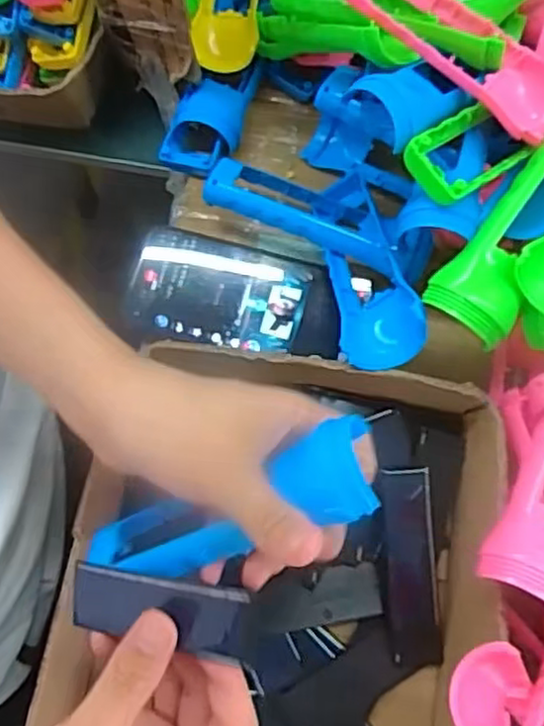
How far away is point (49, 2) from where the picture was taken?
1.522 feet

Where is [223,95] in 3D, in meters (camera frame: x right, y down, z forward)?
(-0.037, -0.205, 0.506)

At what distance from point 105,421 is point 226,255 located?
0.20 m

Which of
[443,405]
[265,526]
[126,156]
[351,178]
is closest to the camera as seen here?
[265,526]

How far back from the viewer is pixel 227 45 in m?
0.49

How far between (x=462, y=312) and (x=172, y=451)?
0.574 feet

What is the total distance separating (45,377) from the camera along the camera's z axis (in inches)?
13.15

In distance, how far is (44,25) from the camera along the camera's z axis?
1.613ft

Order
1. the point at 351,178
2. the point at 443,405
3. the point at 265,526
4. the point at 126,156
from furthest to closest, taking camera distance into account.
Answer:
the point at 126,156, the point at 351,178, the point at 443,405, the point at 265,526

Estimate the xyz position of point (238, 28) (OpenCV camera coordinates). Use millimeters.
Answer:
(-25, -252, 493)

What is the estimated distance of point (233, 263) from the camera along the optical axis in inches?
18.63

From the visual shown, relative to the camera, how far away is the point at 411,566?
0.42 m

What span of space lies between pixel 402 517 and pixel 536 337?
0.13 m

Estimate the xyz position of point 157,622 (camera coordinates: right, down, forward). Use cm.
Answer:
(-4.8, 10.7, 29.4)

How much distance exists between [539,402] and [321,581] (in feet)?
0.54

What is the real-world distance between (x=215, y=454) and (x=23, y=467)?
0.665 feet

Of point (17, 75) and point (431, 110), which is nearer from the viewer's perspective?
point (431, 110)

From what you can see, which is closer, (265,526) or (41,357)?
(265,526)

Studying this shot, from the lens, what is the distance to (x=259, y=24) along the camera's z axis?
48.3 centimetres

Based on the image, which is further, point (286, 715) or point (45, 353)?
point (286, 715)

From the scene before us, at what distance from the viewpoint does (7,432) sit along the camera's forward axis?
1.448ft

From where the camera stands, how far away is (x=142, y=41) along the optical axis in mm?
484

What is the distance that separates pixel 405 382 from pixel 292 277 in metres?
0.12
